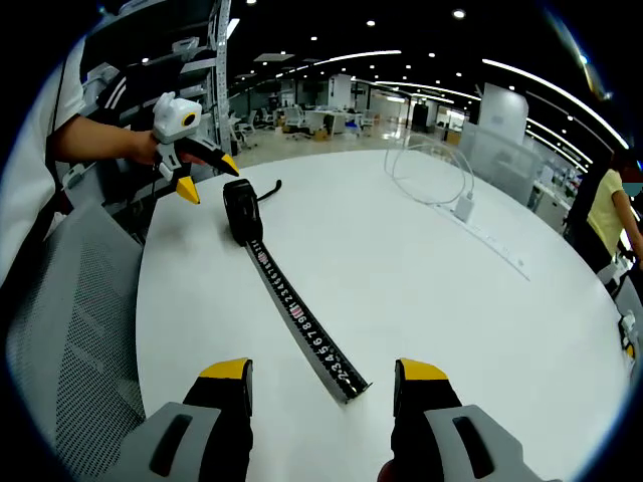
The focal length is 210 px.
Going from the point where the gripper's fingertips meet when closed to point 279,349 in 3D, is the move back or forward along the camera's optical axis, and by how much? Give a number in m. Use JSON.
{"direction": "forward", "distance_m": 0.062}

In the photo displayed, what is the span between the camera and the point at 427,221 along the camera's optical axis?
372mm

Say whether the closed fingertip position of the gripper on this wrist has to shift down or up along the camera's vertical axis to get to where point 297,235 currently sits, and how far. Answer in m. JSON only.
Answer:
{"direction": "up", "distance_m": 0.093}

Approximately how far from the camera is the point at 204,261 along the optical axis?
10.87 inches

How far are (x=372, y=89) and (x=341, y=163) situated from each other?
232.12 inches

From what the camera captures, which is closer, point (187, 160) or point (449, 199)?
point (187, 160)

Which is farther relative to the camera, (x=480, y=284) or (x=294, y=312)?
(x=480, y=284)

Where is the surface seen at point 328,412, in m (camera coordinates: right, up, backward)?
(0.003, -0.132, -0.144)

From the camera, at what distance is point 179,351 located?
17.0 centimetres

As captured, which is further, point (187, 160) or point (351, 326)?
point (187, 160)

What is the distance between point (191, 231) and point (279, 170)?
316 mm

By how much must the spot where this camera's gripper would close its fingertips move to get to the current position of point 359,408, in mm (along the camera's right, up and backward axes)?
(26, -69, -21)

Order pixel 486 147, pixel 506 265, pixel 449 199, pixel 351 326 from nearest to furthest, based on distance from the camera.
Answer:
1. pixel 351 326
2. pixel 506 265
3. pixel 449 199
4. pixel 486 147

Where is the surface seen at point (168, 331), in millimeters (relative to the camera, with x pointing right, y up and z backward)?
(-181, -88, -186)

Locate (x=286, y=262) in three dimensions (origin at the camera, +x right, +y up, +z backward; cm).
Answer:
(-5.0, -0.9, -27.8)

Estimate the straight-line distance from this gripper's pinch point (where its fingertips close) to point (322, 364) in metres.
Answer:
0.06

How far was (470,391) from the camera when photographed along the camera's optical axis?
14.5cm

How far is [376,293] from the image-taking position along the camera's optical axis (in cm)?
24.4

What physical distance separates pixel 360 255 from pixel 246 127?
17.207 feet

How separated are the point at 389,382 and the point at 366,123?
17.161 feet

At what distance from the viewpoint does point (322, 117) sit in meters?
3.74

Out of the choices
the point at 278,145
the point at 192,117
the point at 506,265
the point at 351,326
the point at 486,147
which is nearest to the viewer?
the point at 351,326

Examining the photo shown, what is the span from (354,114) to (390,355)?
4.92 m

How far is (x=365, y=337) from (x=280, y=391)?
0.319 feet

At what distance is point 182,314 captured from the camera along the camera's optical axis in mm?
206

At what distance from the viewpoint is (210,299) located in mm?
227

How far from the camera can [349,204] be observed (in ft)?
1.32
